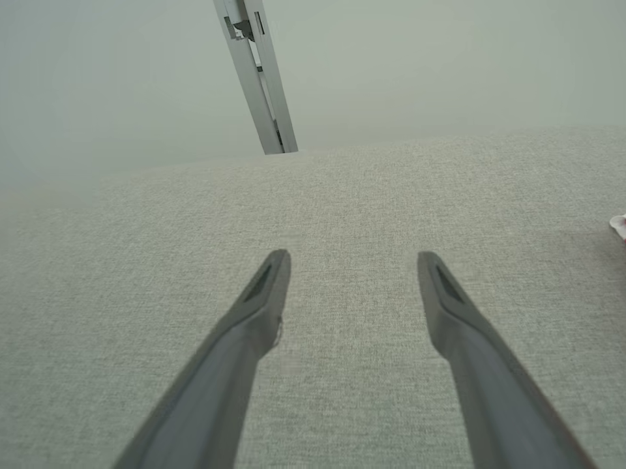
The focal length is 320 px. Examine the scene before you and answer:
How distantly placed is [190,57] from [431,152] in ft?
1.696

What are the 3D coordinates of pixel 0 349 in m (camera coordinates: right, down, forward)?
(-0.214, 0.079, 0.229)

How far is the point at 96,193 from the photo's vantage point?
16.18 inches

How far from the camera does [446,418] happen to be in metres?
0.139

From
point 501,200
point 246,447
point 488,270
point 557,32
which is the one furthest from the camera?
point 557,32

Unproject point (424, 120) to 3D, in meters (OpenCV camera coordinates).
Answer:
(0.226, -0.232, 0.633)

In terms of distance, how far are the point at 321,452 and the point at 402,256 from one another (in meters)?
0.124

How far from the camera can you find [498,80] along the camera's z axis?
567 mm

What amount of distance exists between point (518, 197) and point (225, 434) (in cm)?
26.1

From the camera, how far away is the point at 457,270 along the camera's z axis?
19.7 centimetres

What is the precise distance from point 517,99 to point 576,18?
5.97 inches

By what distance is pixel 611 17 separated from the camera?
47.8cm

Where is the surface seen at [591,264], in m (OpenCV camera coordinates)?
(0.170, 0.019, 0.181)

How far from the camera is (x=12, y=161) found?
2.670ft

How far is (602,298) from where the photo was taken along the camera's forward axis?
0.164 m

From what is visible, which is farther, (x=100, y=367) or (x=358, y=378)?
(x=100, y=367)

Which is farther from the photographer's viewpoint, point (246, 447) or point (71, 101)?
point (71, 101)

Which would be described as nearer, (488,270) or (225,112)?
(488,270)

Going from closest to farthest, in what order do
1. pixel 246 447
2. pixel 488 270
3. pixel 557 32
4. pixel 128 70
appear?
pixel 246 447 → pixel 488 270 → pixel 557 32 → pixel 128 70

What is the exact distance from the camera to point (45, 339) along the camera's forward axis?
225 mm

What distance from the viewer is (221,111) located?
0.678 meters

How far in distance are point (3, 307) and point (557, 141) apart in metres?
0.523

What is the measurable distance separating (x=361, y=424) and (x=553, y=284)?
0.135 m
